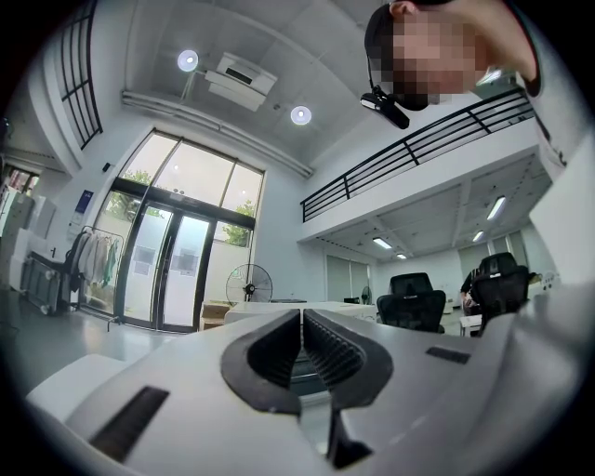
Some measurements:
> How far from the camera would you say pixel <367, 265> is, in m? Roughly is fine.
6.2 m
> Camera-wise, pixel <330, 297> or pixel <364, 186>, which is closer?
pixel <364, 186>
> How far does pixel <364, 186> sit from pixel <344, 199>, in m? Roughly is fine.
0.6 m
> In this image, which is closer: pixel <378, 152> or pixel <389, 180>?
pixel <389, 180>
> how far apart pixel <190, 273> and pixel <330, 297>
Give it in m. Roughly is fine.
3.8 m
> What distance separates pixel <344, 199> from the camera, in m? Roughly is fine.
3.2 m
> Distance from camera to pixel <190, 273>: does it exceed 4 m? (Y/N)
N
